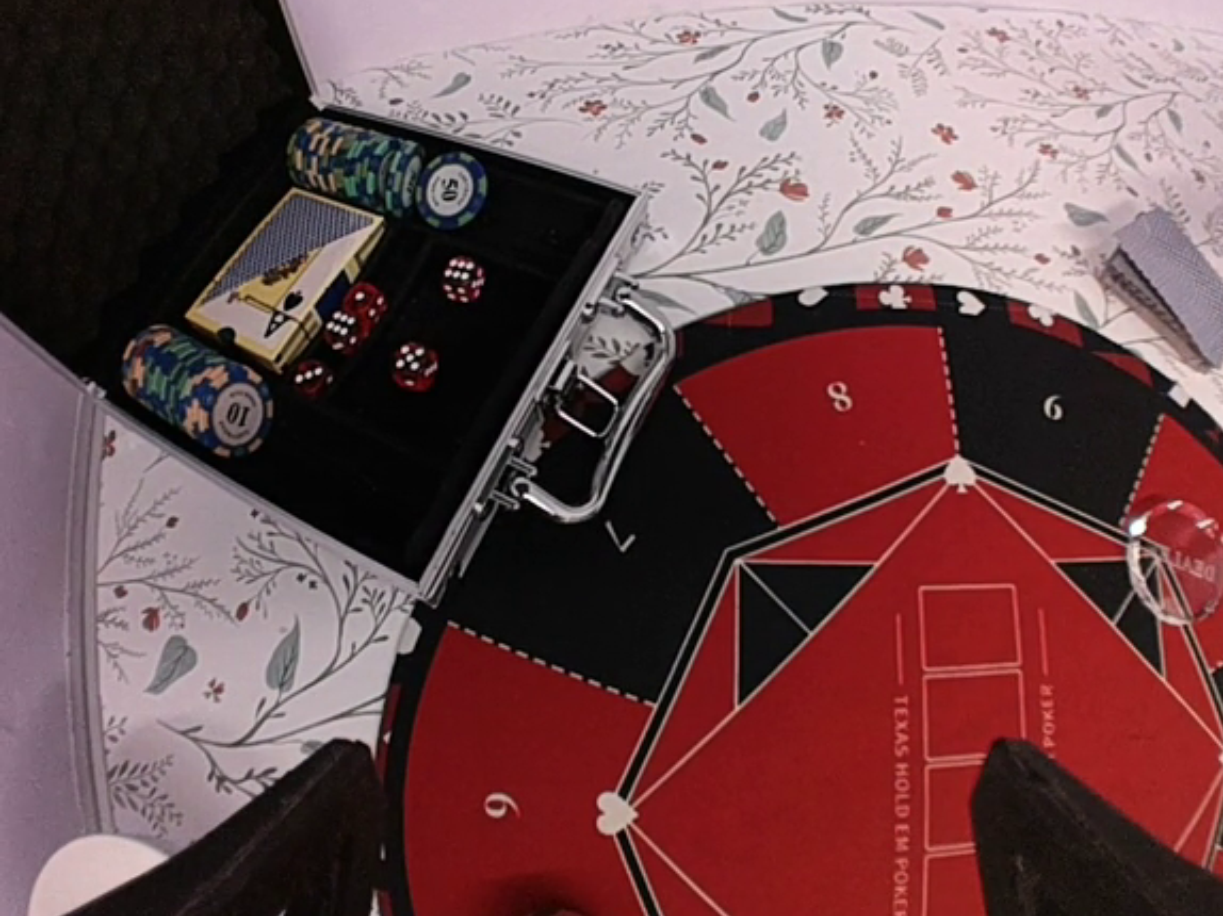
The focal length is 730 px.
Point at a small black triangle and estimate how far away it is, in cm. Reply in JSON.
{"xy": [770, 633], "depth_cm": 27.6}
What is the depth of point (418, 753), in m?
0.25
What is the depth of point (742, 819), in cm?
24.5
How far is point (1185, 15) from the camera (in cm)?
48.8
